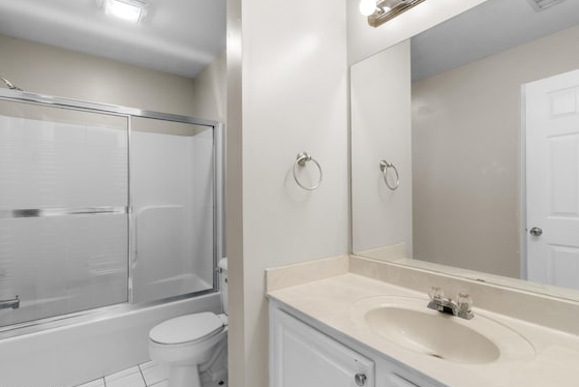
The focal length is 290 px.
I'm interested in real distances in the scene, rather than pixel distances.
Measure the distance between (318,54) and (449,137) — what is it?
714 mm

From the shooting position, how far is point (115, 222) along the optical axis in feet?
7.53

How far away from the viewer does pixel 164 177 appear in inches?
105

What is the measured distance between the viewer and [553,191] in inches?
35.6

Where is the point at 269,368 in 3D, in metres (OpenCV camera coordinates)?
(-0.08, 0.74, 1.22)

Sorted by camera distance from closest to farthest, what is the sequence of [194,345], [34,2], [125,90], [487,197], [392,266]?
[487,197], [392,266], [194,345], [34,2], [125,90]

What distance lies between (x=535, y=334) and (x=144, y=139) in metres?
2.82

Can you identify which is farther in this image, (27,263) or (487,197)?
(27,263)

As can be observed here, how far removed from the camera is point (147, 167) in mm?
2577

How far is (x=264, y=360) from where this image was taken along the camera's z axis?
1.24 m

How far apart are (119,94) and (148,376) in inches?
94.2

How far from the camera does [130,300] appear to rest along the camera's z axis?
2.22m

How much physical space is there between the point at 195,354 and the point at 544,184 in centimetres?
177

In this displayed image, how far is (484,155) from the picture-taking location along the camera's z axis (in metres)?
1.07

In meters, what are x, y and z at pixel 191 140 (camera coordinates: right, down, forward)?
(-0.93, -0.51, 2.77)

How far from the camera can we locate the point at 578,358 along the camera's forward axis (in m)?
0.70

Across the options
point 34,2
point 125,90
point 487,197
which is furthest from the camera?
point 125,90

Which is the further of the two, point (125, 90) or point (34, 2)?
point (125, 90)

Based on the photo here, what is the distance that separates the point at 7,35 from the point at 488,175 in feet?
11.2

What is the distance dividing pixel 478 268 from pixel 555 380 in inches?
18.9

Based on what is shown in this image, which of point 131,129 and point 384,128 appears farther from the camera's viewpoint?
point 131,129

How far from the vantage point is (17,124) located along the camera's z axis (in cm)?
199

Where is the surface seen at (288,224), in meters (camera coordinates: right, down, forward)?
(0.00, 0.14, 1.29)
